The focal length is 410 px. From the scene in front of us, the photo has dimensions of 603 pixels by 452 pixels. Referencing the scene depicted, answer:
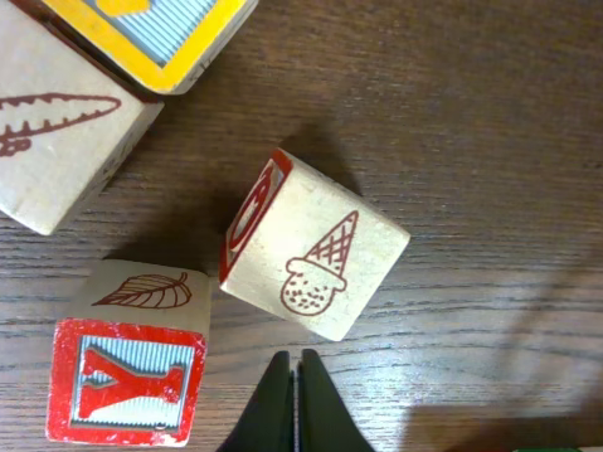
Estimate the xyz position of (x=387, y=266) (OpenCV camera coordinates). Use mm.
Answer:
(18, 9, 88)

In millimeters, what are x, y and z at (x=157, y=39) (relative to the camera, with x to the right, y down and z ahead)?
(-24, -31, 67)

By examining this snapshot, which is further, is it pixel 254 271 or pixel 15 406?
pixel 15 406

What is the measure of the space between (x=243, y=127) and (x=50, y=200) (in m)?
0.048

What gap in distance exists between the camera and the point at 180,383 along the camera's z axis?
8.7 centimetres

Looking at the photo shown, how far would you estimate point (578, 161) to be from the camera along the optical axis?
0.406 ft

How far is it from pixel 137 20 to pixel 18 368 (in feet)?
0.329

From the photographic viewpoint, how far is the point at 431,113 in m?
0.111

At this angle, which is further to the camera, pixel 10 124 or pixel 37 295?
pixel 37 295

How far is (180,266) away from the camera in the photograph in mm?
111

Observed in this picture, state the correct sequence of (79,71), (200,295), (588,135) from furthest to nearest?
1. (588,135)
2. (200,295)
3. (79,71)

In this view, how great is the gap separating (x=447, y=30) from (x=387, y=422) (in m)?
0.124

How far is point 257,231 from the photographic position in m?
0.081

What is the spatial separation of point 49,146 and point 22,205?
1.2 centimetres

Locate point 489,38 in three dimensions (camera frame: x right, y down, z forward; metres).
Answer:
(0.050, -0.050, 0.108)

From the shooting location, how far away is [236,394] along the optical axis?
0.415 feet

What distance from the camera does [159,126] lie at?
10.0 cm

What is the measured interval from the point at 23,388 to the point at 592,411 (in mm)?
200

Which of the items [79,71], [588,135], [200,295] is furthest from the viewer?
[588,135]

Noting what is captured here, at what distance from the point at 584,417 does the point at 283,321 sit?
131mm

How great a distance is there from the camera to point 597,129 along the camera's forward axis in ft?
0.399

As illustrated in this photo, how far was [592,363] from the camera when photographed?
0.494 ft

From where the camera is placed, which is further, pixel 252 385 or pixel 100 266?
pixel 252 385
